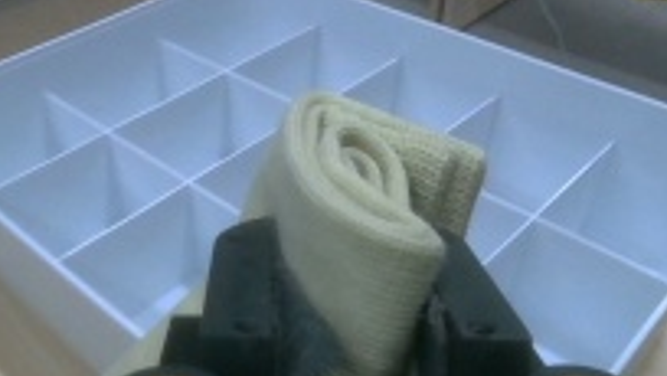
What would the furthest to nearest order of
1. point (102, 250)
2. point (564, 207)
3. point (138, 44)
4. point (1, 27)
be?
1. point (1, 27)
2. point (138, 44)
3. point (564, 207)
4. point (102, 250)

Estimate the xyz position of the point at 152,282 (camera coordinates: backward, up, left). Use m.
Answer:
(-0.322, -0.044, 0.085)

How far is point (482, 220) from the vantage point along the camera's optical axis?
31.7 cm

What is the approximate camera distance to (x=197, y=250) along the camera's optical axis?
334 millimetres

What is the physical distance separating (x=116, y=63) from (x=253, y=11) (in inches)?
3.67

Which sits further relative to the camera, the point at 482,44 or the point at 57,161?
the point at 482,44

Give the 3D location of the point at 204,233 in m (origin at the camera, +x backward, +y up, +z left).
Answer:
(-0.325, -0.021, 0.060)

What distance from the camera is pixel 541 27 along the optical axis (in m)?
1.472

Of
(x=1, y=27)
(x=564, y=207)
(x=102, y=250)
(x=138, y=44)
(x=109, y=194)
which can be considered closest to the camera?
(x=102, y=250)

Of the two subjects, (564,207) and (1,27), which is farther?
(1,27)

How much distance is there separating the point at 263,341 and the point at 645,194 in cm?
31.0

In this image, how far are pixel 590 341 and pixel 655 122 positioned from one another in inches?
3.98

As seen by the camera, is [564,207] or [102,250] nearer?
[102,250]

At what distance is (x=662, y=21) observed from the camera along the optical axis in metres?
1.497

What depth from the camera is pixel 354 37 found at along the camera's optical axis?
0.415 metres

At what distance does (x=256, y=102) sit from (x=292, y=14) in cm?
7.7

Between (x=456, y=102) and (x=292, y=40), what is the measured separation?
0.331 ft

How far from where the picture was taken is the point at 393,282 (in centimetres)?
8.3

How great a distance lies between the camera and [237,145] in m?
0.414

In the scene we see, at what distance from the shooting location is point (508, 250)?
11.65 inches

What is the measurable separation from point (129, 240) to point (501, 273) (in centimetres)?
15.9

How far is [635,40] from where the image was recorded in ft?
4.710

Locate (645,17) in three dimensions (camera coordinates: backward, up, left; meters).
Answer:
(-1.512, 0.339, -0.623)
